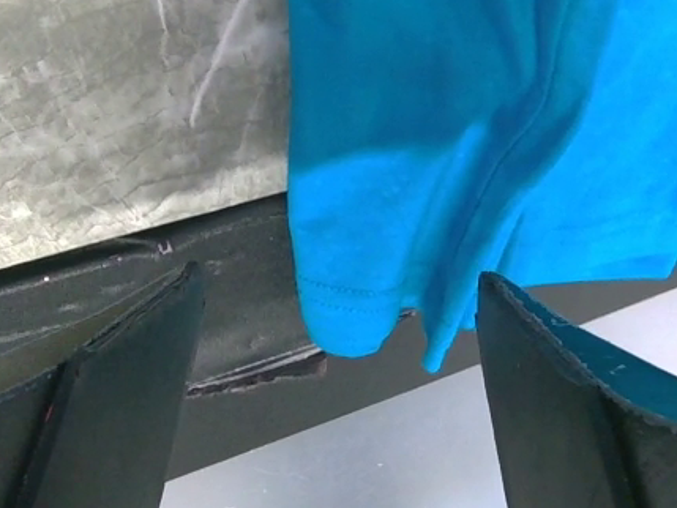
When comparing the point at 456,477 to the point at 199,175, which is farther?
the point at 456,477

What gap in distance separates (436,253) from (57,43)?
0.13 meters

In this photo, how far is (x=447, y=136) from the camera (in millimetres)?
183

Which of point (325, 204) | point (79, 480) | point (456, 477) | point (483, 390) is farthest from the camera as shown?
point (456, 477)

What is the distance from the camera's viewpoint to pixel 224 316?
20.7 centimetres

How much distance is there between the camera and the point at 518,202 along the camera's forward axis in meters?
0.18

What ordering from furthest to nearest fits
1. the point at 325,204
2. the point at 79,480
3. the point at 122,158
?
the point at 325,204 > the point at 122,158 > the point at 79,480

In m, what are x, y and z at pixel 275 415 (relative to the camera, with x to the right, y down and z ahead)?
(-0.025, 0.064, 0.252)

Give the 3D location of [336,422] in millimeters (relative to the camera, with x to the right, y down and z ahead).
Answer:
(0, 73, 276)

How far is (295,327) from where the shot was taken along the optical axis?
221 mm

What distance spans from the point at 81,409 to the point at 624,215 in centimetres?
21.1

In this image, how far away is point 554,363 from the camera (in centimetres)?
9.1

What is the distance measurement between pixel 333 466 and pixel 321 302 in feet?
0.44

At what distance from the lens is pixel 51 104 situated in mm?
145

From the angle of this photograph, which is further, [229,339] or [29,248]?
[229,339]

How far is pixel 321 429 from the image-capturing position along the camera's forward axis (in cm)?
27.5

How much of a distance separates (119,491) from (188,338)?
0.04m

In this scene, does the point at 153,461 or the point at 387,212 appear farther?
the point at 387,212

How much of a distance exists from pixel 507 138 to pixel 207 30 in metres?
0.09

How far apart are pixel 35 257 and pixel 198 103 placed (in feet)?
0.21

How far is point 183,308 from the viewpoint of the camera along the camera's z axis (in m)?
0.14

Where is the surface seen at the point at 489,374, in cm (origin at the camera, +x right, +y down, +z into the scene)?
(3.4, 2.7, 14.0)

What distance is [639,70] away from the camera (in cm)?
19.6
